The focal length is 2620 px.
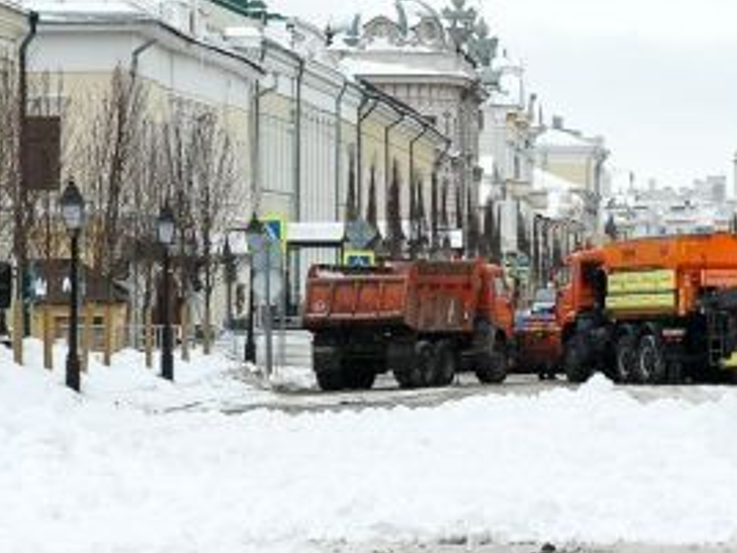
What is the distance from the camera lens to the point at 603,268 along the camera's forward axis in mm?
51579

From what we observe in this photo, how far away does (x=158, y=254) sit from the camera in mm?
62501

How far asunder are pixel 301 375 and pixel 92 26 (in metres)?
22.7

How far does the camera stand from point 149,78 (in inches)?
3095

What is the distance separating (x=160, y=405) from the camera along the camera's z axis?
42145mm

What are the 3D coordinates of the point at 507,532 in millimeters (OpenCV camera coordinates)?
(1046, 1926, 19757)

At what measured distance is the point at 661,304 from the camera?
49662mm

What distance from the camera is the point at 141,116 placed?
7111 cm

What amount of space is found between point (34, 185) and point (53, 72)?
34618mm

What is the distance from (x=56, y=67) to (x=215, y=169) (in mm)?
6282

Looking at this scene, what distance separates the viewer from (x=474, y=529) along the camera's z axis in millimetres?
19787

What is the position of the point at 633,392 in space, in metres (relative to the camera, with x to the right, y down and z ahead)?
(4.50, 1.96, 44.35)

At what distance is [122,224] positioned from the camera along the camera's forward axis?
205 ft

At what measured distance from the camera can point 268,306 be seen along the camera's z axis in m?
53.0

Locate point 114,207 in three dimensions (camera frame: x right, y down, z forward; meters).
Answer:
(-5.36, -1.46, 55.67)

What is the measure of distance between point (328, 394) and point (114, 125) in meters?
18.2
